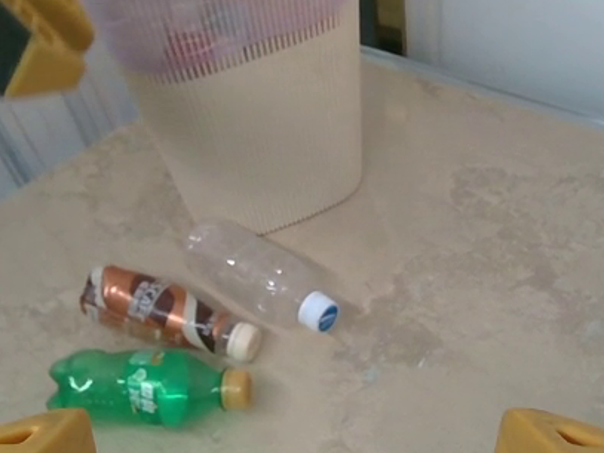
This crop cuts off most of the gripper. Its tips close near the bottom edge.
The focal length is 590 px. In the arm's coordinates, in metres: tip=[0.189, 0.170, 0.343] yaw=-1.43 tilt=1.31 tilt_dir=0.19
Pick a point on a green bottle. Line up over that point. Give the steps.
Green bottle: pixel (166, 388)
Where the gripper would land: below the picture
Gap right in the picture ≈ -0.143 m
Gap up in the picture ≈ 0.196 m
Picture right, in the arm's axes = (cos(yaw), sin(yaw)) = (cos(-1.43), sin(-1.43)) = (0.140, -0.990)
Picture up, in the arm's axes = (-sin(yaw), cos(yaw)) = (0.990, 0.140)
Move = gap right × picture right + gap up × picture up = -0.143 × (0.140, -0.990) + 0.196 × (0.990, 0.140) = (0.174, 0.169) m
New position = tip + move = (0.189, 0.170) + (0.174, 0.169) = (0.363, 0.339) m
Length of the move = √(0.174² + 0.169²) = 0.243 m
Lined up before the move (within 0.02 m)? 0.243 ≥ 0.02, so no
